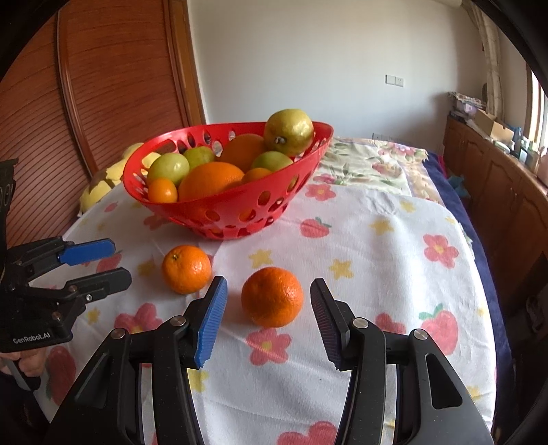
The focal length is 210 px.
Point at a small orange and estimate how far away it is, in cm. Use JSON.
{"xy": [273, 297], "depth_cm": 13.3}
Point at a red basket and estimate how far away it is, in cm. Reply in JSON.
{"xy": [238, 212], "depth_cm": 16.5}
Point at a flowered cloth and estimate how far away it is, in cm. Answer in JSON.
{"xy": [394, 257], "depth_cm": 18.7}
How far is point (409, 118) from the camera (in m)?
1.414
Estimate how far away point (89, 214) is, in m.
0.323
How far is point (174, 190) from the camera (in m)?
0.196
